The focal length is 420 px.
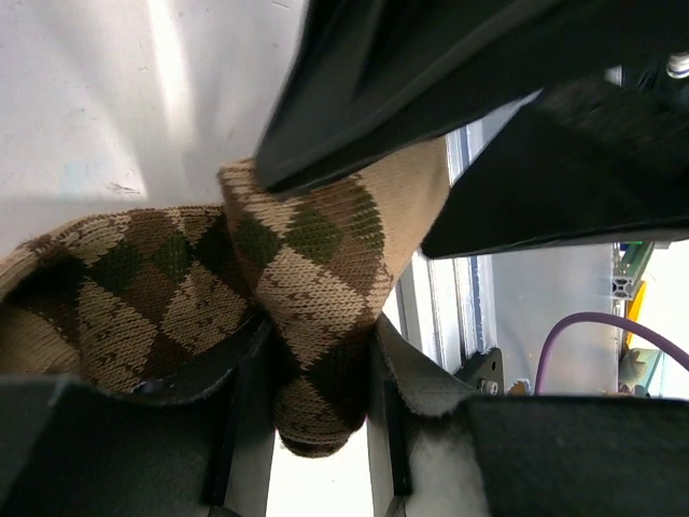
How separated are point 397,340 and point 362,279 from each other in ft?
0.06

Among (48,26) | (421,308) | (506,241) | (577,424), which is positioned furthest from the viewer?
(421,308)

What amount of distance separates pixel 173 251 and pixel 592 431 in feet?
0.35

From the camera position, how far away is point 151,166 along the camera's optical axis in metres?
0.12

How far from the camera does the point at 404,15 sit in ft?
0.23

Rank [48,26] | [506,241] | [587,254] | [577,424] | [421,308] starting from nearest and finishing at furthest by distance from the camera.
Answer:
[577,424]
[48,26]
[506,241]
[421,308]
[587,254]

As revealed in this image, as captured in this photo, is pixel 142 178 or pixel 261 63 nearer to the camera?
pixel 142 178

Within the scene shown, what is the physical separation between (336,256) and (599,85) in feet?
0.31

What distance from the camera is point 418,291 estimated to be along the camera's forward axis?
0.745 ft

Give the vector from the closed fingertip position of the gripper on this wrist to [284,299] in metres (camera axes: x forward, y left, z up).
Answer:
(-0.040, 0.009, 0.008)

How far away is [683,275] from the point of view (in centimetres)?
108.8

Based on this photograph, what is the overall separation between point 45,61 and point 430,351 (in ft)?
0.69

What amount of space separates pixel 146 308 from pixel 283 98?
0.07 m

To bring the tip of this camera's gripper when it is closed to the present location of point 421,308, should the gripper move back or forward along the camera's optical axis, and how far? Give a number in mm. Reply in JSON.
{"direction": "forward", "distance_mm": 81}

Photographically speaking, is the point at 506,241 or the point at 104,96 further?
the point at 506,241

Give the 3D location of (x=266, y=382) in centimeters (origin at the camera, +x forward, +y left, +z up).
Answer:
(7.8, 1.4, -2.3)

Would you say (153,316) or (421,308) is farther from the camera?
(421,308)

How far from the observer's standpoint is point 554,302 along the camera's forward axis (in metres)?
0.41

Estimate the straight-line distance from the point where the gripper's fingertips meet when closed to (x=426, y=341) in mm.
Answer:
106

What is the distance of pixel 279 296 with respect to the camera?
109mm

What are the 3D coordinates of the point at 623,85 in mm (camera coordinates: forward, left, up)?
(120, -81, 51)

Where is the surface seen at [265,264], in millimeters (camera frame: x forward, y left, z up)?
(108, 20, -1)

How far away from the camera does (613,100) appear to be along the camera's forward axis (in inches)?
4.72

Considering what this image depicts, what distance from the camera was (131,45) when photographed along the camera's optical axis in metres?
0.11

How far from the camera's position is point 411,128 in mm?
72

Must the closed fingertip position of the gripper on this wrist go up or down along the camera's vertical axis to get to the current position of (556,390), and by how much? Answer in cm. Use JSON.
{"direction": "down", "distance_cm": 11.7}

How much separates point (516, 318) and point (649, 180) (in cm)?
24.2
